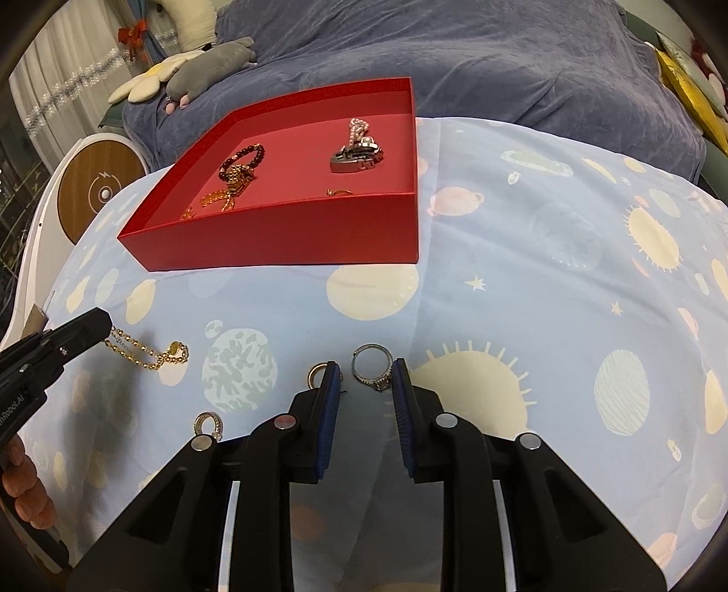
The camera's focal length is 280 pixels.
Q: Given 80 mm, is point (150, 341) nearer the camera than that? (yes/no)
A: No
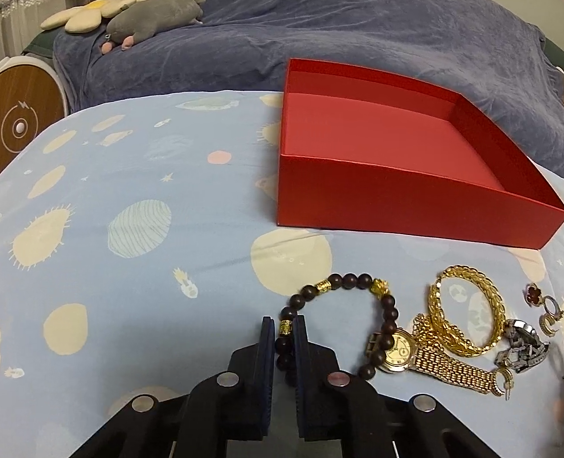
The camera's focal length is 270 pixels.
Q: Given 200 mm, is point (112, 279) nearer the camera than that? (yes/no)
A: Yes
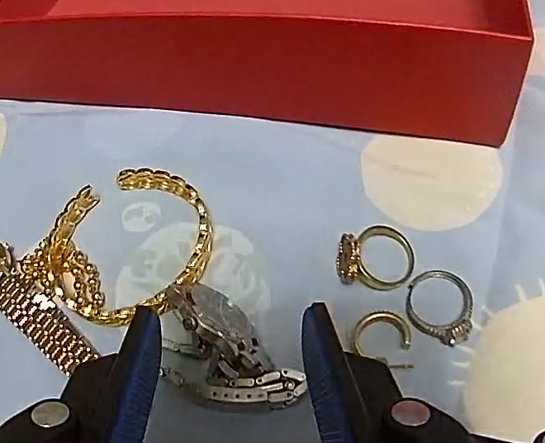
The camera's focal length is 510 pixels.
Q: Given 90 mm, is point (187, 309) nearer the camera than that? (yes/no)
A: No
